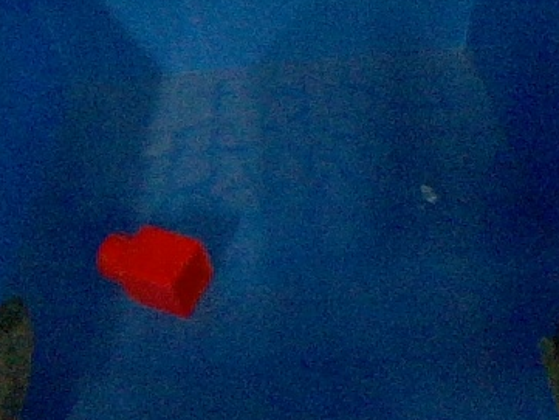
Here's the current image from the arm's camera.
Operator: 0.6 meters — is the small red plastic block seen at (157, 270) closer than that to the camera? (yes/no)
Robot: yes
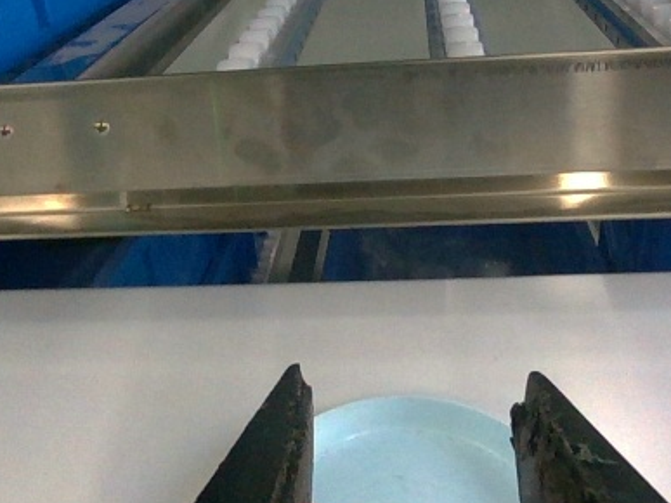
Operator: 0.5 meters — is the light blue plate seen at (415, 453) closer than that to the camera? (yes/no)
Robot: yes
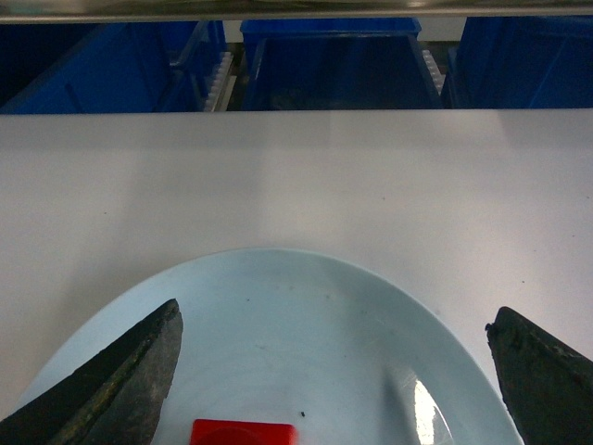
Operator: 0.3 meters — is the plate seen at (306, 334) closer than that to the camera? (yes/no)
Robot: yes
